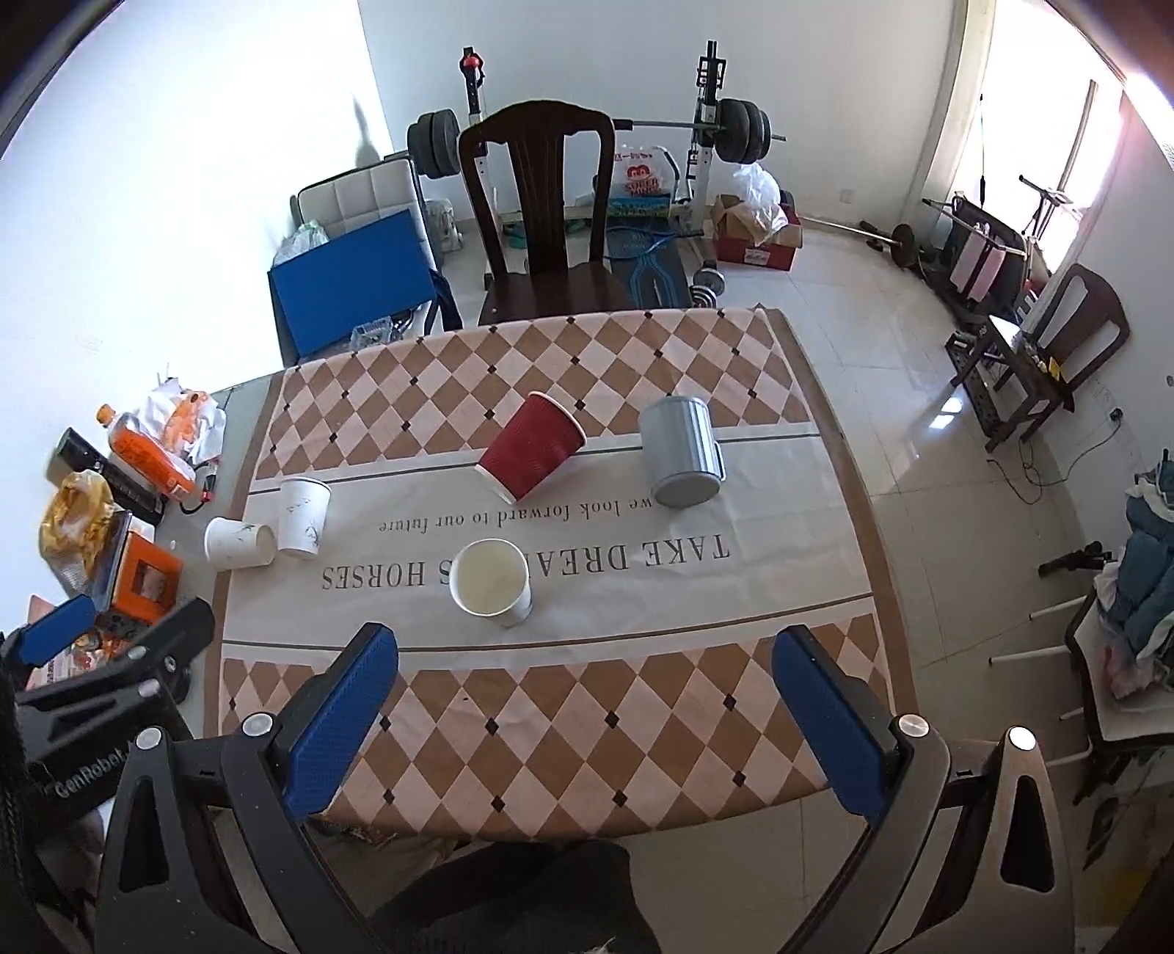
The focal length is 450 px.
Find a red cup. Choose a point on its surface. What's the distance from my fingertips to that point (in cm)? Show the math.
Where the fingertips would meet: at (586, 623), depth ≈ 12.9 cm
Red cup: at (540, 435), depth ≈ 49.2 cm
Forward = object depth - fingertip depth = 49.2 - 12.9 = 36.3 cm
Right of the fingertips ≈ -4.8 cm
Down from the fingertips ≈ -10.6 cm
Total distance = √(forward² + right² + down²) = √(36.3² + (-4.8)² + (-10.6)²) = 38.1 cm
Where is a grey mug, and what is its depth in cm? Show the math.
Pixel: (682, 455)
Opposite edges: (667, 396), (694, 504)
Size in the image = √((694 - 667)² + (504 - 396)²) = 111 px
Physical size ≈ 12.4 cm
Distance from the camera = focal length × physical size / size in the image = 450 × 12.4 / 111 = 50.3 cm
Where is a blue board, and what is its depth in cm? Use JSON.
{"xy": [368, 273], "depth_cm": 106.6}
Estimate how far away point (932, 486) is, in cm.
133.5
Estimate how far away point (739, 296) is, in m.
1.81
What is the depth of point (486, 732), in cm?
41.6
